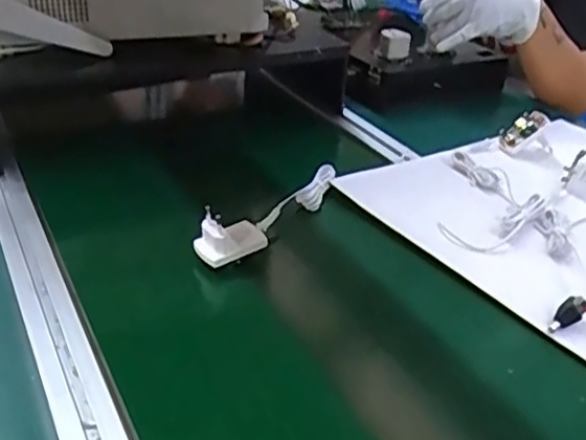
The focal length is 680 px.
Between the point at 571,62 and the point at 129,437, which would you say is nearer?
the point at 129,437

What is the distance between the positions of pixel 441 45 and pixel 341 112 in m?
0.177

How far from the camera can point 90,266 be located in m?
0.870

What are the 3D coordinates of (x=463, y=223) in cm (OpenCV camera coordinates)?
(17.1, 0.4, 69.2)

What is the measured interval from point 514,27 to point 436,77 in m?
0.123

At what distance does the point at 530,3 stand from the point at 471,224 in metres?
0.444

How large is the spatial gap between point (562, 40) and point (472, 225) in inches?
18.31

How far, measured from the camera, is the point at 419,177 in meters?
0.777

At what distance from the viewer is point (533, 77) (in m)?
1.025

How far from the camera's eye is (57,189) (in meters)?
1.041

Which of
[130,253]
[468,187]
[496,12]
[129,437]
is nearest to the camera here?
[129,437]

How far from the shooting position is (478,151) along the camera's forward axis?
868 mm

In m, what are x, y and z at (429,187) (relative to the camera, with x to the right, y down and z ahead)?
(0.150, -0.036, 0.757)

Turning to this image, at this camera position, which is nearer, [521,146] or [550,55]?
[521,146]

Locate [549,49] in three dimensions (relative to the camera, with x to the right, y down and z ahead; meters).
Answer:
(0.373, -0.248, 1.007)

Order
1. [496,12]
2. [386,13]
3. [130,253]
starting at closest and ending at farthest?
1. [130,253]
2. [496,12]
3. [386,13]

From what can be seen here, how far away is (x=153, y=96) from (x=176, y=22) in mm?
602

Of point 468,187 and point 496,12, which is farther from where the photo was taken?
point 496,12

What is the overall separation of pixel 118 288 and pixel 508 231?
0.494 meters

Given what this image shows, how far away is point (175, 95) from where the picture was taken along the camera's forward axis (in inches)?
61.70

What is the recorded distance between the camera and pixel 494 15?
3.158 ft

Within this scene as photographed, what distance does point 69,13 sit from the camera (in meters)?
0.874

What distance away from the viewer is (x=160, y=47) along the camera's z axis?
84.4 cm
